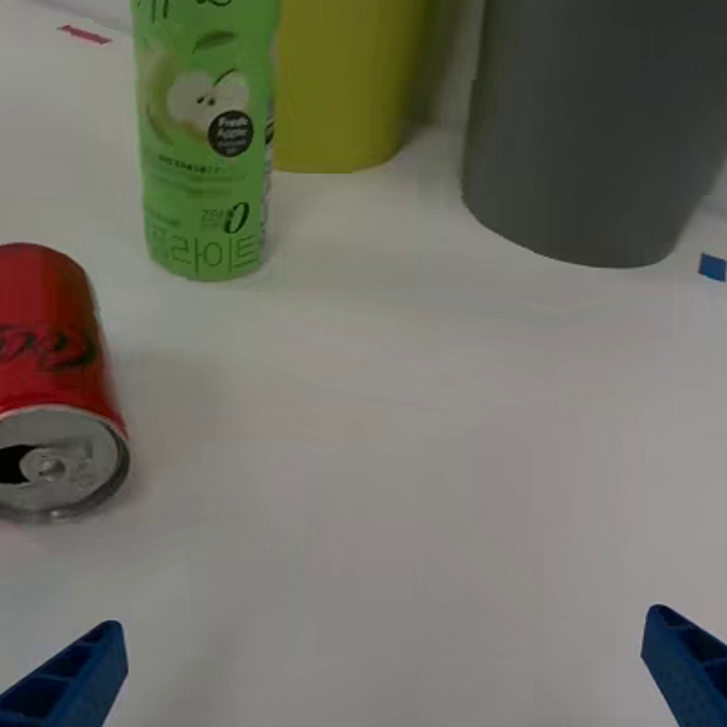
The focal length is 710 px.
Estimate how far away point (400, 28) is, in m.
0.45
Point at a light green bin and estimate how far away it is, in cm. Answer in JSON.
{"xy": [344, 9], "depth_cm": 41.6}
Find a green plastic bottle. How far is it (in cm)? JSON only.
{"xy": [207, 82], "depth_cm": 30.2}
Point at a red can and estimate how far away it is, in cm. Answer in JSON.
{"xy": [37, 382], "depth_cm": 21.8}
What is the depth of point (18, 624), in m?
0.21
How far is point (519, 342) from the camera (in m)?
0.38
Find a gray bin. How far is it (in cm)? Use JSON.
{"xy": [633, 47], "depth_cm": 36.2}
